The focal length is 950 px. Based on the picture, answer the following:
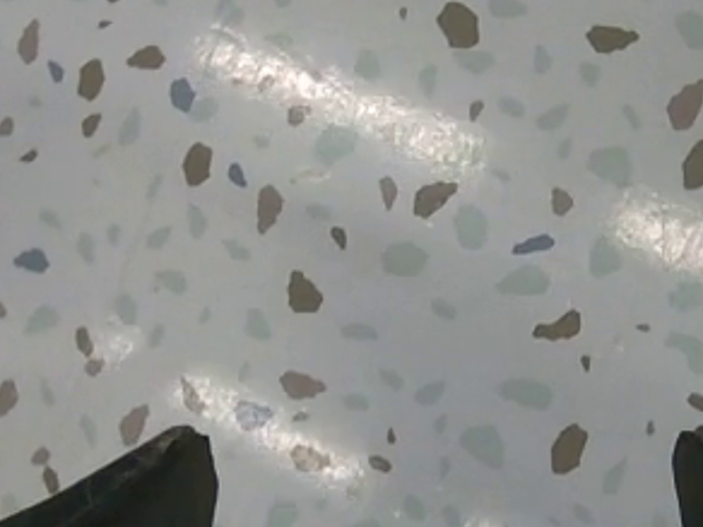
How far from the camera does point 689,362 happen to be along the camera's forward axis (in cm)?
34.1

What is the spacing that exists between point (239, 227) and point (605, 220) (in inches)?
6.20

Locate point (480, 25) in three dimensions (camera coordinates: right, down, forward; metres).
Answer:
(0.052, -0.095, 0.385)

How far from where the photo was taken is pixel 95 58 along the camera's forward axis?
0.456m

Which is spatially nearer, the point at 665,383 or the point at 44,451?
the point at 665,383

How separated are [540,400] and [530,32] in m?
0.145

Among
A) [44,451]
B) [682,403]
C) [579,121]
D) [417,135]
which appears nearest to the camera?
[682,403]

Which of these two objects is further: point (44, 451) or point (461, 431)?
point (44, 451)

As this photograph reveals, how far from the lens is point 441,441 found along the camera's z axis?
37.5cm

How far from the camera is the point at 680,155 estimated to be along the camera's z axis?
0.349 m

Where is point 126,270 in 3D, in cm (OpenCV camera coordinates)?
(-10.0, 0.4, 44.0)

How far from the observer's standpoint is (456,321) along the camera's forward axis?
14.87 inches

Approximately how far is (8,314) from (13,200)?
0.054 meters

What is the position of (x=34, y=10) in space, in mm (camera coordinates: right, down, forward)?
(-148, -119, 472)

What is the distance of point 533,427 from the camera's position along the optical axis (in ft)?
1.186

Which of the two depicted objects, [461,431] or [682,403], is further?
[461,431]

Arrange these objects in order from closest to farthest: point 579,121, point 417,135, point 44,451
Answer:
point 579,121 < point 417,135 < point 44,451

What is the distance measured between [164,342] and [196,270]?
35 mm

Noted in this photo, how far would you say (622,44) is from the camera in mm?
361

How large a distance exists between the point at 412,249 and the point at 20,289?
0.642 feet

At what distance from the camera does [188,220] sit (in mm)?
430

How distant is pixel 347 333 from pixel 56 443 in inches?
6.06

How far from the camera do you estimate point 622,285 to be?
353 mm
